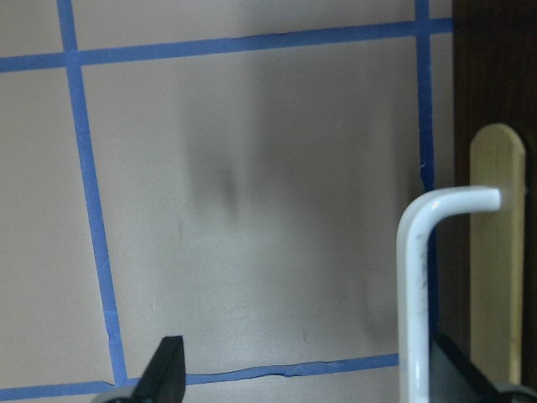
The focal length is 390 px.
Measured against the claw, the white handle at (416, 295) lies right.
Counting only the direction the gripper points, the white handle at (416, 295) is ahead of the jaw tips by 1.4 cm.
